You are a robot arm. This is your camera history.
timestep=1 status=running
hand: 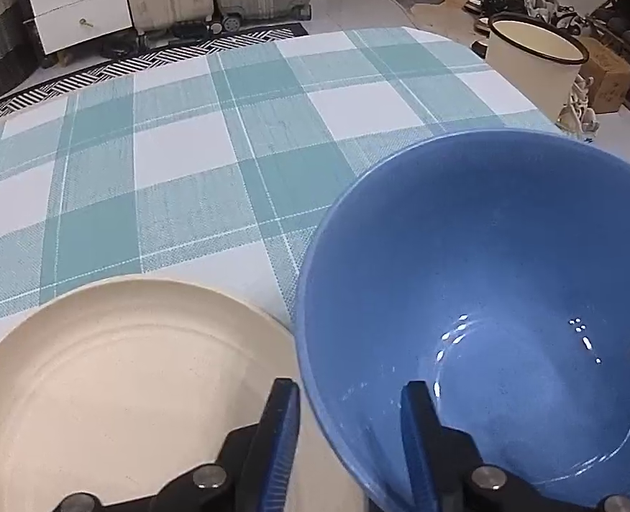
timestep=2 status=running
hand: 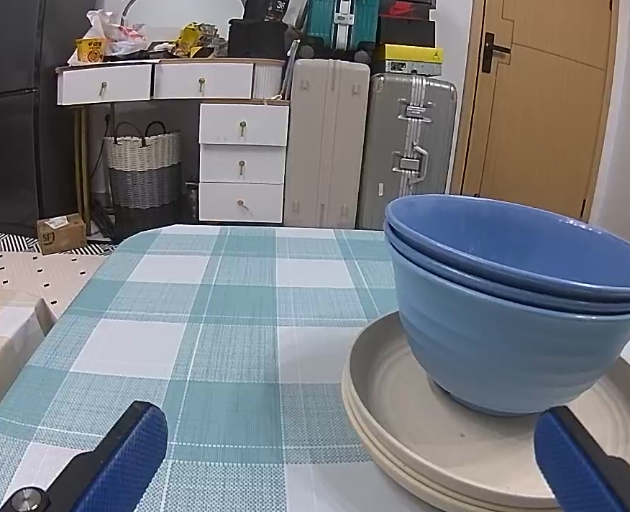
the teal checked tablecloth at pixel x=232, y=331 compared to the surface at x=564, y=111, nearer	teal checked tablecloth at pixel x=232, y=331
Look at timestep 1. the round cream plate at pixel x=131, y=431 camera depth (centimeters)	21.3
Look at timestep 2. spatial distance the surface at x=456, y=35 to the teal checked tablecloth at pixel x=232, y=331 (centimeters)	242.4
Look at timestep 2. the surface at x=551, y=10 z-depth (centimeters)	222.6
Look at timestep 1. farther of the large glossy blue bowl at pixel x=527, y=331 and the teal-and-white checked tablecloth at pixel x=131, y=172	teal-and-white checked tablecloth
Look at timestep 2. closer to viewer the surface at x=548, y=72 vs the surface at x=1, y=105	surface at x=1, y=105
